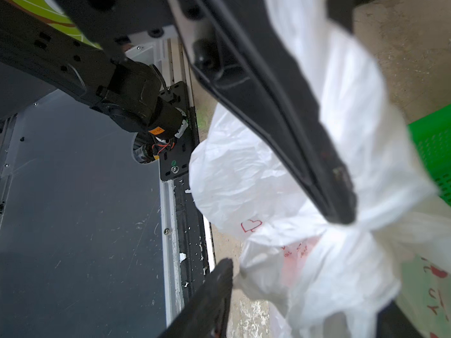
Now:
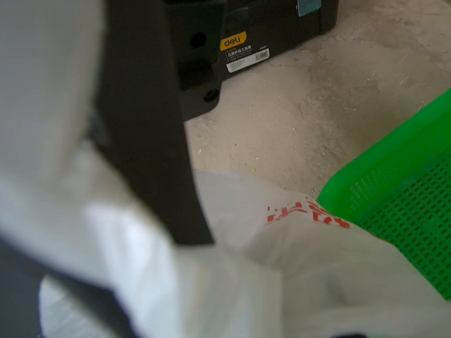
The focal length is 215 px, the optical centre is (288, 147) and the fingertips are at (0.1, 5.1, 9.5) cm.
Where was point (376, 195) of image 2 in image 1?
[437, 161]
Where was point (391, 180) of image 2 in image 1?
out of view
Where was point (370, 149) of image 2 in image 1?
[435, 113]
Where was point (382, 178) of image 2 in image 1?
[448, 145]
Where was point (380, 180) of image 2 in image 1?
[445, 147]
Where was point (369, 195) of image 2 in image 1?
[429, 160]
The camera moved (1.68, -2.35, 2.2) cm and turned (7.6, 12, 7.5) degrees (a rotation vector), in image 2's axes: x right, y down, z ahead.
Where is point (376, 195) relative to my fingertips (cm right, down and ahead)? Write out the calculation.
In image 1: (437, 161)
Lens distortion: small, but non-square pixels can throw off triangulation
Depth ≈ 28.8 cm
Right of the camera ≈ 11.8 cm
Down from the camera ≈ 6.0 cm
Offset = (right, down, depth) − fingertips = (11.8, 6.0, 28.8) − (0.1, 5.1, 9.5) = (11.7, 0.9, 19.3) cm
Between the fingers? no
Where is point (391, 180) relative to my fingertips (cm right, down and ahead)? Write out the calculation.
In image 1: out of view, so can't triangulate
Depth ≈ 28.8 cm
Right of the camera ≈ 13.8 cm
Down from the camera ≈ 4.2 cm
Offset = (right, down, depth) − fingertips = (13.8, 4.2, 28.8) − (0.1, 5.1, 9.5) = (13.7, -0.9, 19.3) cm
Between the fingers? no
